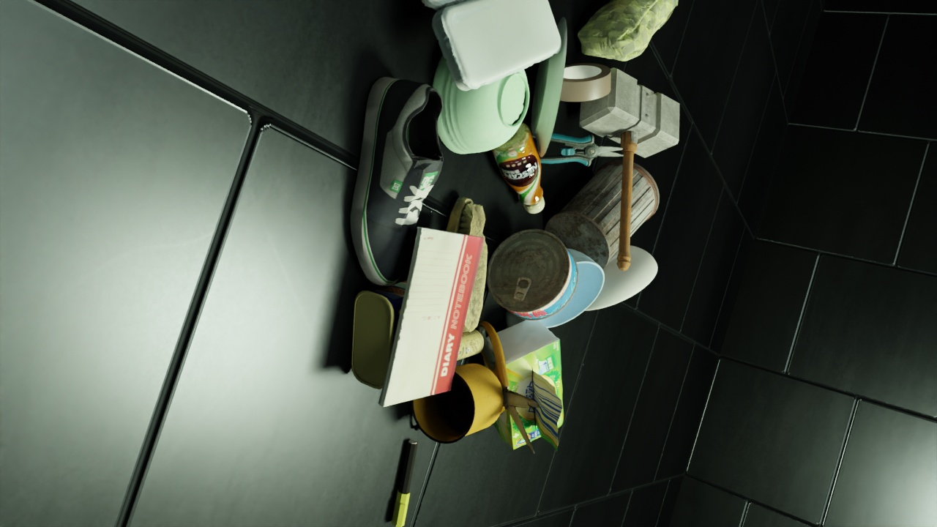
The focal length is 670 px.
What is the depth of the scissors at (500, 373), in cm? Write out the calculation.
Edge pixels: (481, 322), (532, 451)
Physical span across the line of sight: about 20.3 cm
Span in the image = sqrt((532 - 481)^2 + (451 - 322)^2) = 139 px
Depth = focal length * physical span / span in the image = 670 * 20.3 / 139 = 97.8 cm
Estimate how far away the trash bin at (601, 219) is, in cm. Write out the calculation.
Edge pixels: (646, 170), (568, 248)
Physical span across the line of sight: about 19.4 cm
Span in the image = sqrt((646 - 568)^2 + (248 - 170)^2) = 110 px
Depth = focal length * physical span / span in the image = 670 * 19.4 / 110 = 118.2 cm
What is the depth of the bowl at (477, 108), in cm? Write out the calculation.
Edge pixels: (432, 86), (528, 86)
Physical span across the line of sight: about 12.1 cm
Span in the image = 528 - 432 = 96 px
Depth = focal length * physical span / span in the image = 670 * 12.1 / 96 = 84.4 cm
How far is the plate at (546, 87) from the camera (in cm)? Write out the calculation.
Edge pixels: (560, 20), (539, 156)
Physical span across the line of sight: about 19.2 cm
Span in the image = sqrt((560 - 539)^2 + (156 - 20)^2) = 138 px
Depth = focal length * physical span / span in the image = 670 * 19.2 / 138 = 93.2 cm
